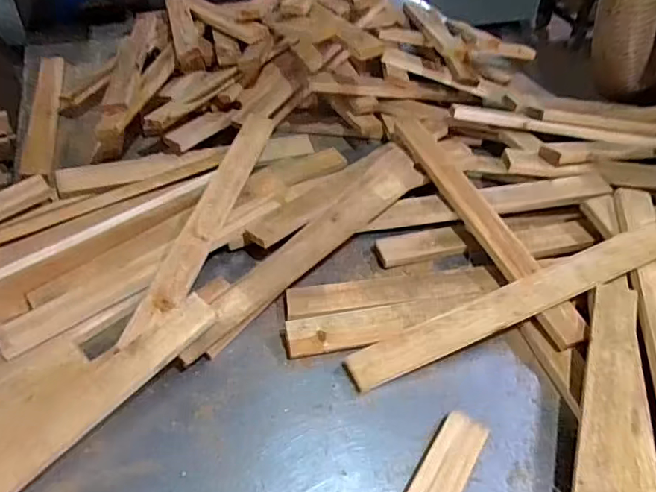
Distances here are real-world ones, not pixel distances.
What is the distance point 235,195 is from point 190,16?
64.2 centimetres

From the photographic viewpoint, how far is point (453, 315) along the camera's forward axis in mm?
690

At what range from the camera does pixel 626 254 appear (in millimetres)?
745

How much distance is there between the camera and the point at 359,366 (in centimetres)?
65.5

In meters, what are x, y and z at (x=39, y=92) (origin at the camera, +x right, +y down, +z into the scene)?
(-0.673, -0.357, 1.077)

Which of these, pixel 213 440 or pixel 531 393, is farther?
pixel 531 393

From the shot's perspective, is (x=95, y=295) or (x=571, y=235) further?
(x=571, y=235)

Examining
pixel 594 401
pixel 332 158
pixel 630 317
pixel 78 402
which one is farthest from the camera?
pixel 332 158

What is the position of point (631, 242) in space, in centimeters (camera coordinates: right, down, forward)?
(44.9, -0.5, 74.8)

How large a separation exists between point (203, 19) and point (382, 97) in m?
0.496

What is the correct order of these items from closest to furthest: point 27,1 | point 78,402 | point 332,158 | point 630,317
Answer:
point 78,402 < point 630,317 < point 332,158 < point 27,1

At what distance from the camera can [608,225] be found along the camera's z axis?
825 millimetres

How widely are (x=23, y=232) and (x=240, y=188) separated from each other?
373 millimetres

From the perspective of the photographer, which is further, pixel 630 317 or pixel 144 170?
pixel 144 170

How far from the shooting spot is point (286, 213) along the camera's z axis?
794 millimetres

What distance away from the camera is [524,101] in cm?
109.5

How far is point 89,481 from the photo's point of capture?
536mm

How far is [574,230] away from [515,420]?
1.311 feet

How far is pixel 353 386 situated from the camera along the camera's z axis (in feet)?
2.115

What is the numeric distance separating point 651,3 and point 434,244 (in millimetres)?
823

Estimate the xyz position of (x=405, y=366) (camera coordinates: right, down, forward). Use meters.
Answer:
(0.104, 0.163, 0.661)

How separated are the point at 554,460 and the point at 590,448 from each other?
0.051 meters

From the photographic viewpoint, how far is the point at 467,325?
689mm
